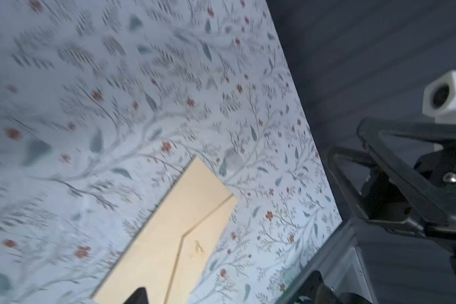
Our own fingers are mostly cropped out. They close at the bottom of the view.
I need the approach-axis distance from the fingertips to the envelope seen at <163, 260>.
0.16 meters

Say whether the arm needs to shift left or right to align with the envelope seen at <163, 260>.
left

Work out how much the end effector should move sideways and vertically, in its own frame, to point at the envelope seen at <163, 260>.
0.09 meters to the left; 0.15 meters down

